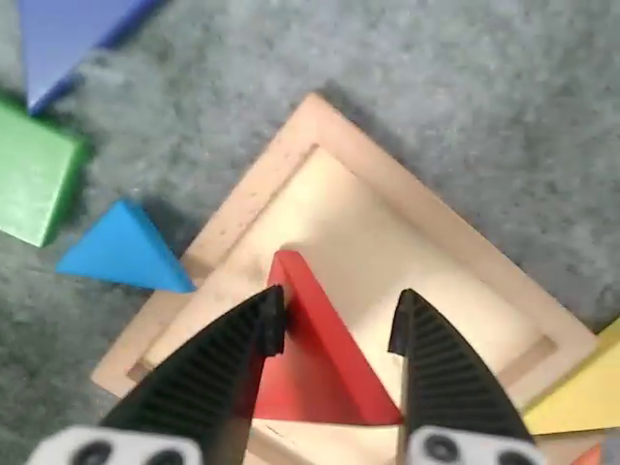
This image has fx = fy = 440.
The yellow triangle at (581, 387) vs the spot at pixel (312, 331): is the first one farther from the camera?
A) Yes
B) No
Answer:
A
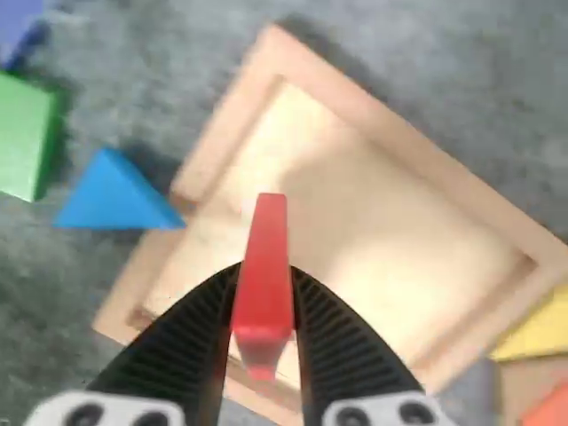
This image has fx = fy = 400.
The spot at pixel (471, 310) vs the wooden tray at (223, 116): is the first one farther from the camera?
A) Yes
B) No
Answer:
A
